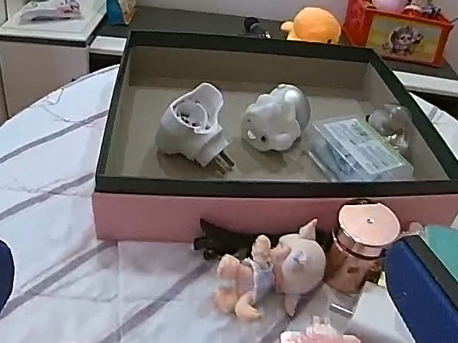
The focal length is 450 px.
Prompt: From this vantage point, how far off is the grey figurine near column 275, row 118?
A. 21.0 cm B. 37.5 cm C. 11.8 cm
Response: B

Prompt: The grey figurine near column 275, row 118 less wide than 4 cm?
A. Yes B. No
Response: B

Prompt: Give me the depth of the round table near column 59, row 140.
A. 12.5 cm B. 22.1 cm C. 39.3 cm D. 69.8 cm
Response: C

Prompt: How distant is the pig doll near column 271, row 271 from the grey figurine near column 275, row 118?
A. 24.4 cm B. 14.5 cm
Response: B

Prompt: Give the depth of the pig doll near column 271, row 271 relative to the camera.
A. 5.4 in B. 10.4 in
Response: B

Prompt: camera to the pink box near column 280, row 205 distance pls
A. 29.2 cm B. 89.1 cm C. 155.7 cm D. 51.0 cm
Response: A

